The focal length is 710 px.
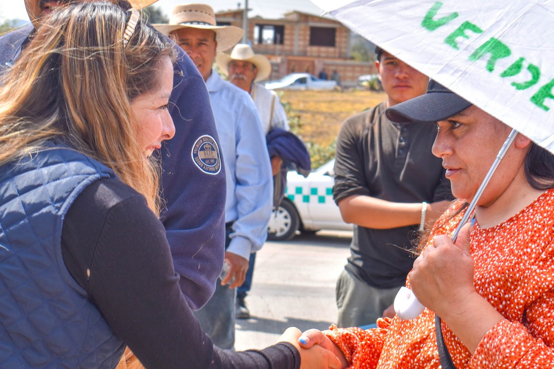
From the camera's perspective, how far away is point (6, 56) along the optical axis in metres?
2.34

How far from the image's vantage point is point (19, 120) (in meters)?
1.50

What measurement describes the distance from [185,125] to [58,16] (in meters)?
0.70

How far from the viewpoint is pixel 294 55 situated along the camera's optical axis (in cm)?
5644

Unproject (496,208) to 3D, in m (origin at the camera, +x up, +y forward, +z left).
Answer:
(-0.07, 2.08, -0.63)

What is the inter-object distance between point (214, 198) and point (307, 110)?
1160 inches

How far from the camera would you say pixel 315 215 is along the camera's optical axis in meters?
10.4

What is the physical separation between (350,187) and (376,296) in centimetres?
58

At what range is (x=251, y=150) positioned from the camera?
4.35 m

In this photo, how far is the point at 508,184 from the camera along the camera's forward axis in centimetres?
205

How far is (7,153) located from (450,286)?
1.12 m

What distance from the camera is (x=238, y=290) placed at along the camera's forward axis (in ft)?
21.6

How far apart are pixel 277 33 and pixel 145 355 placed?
57278 mm

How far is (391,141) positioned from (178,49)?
1.80 meters

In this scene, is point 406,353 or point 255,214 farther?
point 255,214

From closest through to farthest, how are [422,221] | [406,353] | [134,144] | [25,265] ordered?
[25,265] < [134,144] < [406,353] < [422,221]

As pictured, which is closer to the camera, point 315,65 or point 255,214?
point 255,214

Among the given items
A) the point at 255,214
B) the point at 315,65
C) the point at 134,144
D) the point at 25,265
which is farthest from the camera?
the point at 315,65

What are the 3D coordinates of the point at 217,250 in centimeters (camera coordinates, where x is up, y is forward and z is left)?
(-20, 218, 18)

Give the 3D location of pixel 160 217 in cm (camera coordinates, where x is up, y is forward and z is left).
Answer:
(-10, 214, 35)

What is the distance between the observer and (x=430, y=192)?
365 centimetres

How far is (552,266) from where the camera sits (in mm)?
1783

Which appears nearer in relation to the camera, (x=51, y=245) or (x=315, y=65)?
(x=51, y=245)
